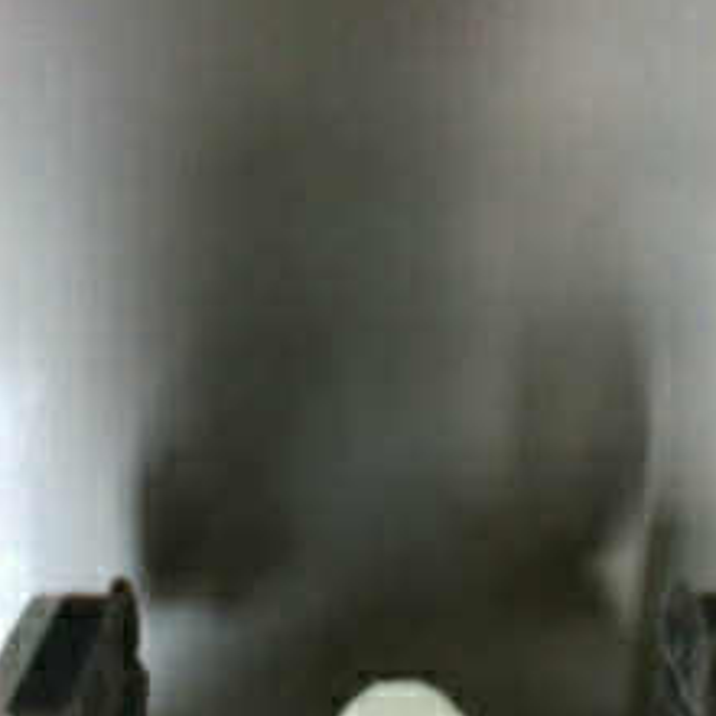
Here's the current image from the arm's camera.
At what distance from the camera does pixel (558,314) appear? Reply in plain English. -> Close to 3.3 inches.
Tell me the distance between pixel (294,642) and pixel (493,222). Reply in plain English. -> Around 2.1 inches.
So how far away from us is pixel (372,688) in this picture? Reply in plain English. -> I'd say 3.4 inches.
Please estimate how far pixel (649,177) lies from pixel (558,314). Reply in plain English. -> Close to 0.7 inches.
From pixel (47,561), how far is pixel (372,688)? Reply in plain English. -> Estimated: 2.2 inches.
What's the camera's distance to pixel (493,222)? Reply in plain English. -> I'd estimate 3.2 inches.
